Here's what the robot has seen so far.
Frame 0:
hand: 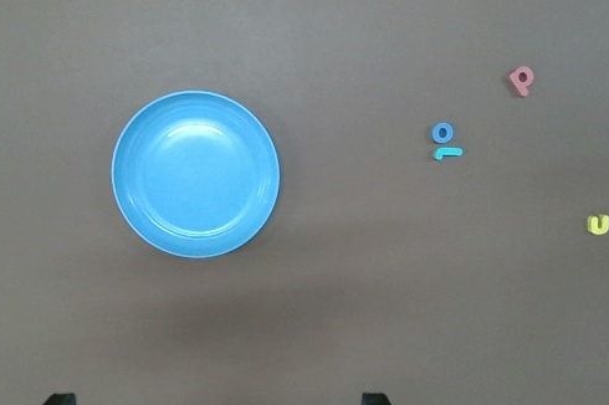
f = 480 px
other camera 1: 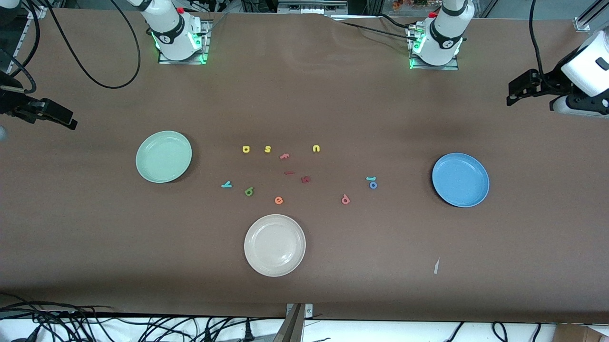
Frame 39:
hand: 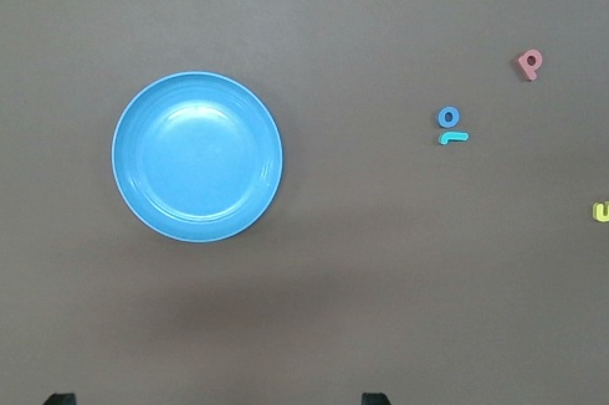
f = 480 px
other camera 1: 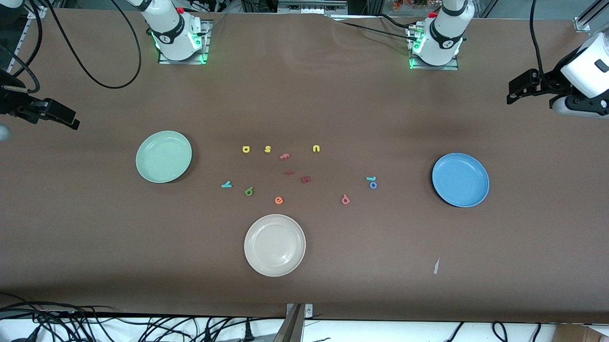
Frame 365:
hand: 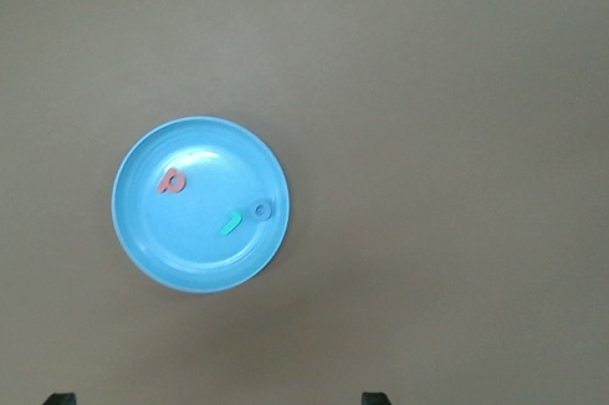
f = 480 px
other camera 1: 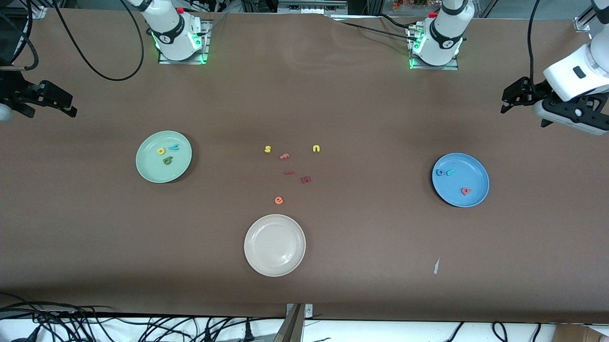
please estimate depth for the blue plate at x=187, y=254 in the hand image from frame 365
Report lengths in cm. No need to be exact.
56 centimeters
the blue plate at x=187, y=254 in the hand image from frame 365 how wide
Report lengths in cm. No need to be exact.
20 centimeters
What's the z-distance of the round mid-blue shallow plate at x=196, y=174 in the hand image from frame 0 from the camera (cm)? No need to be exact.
58 centimeters
